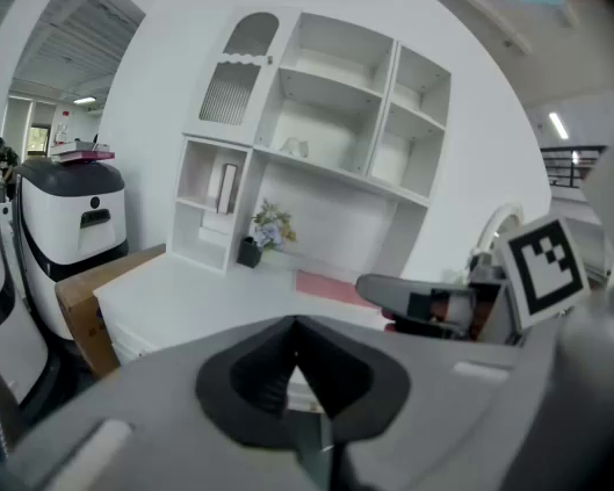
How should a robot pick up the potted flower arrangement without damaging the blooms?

Grip the pot gently, not the flowers

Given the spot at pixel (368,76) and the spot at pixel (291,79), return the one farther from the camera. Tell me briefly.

Probably the spot at pixel (368,76).

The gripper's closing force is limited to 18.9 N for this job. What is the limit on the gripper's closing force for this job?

18.9 N

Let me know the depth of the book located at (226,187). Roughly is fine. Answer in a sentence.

Its depth is about 53 cm.

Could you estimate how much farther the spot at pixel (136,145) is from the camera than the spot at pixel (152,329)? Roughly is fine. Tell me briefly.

by 34 cm

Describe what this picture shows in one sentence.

A wrist or gripper camera looks past dark jaws at a white desk with a mostly empty white shelving unit above it, a potted flower arrangement, and a black-and-white machine off to the left.

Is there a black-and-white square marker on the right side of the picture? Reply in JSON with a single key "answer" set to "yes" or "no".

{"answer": "yes"}

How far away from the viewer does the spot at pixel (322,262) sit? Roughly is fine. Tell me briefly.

About 92 cm.

